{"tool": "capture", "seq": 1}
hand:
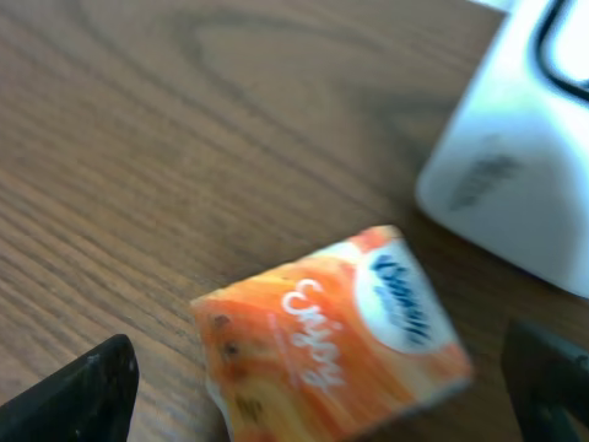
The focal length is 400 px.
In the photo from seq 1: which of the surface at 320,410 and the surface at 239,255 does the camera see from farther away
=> The surface at 239,255
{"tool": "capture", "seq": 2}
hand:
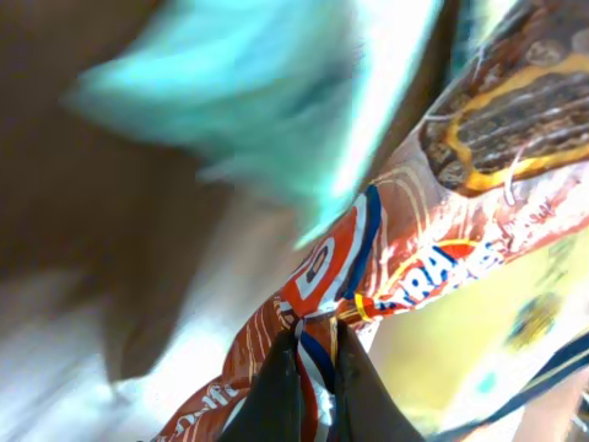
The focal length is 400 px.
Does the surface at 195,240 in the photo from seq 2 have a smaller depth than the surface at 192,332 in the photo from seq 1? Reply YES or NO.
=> YES
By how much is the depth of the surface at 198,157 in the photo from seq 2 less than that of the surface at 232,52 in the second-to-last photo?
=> 8.8 cm
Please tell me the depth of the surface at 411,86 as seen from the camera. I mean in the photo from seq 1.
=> Roughly 20.0 cm
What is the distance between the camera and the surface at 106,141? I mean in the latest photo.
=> Roughly 10.1 cm
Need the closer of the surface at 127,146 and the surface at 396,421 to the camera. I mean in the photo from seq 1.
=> The surface at 396,421
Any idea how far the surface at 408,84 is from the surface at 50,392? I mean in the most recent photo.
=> Roughly 16.1 cm
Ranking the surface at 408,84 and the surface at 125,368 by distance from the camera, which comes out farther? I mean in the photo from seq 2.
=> The surface at 408,84
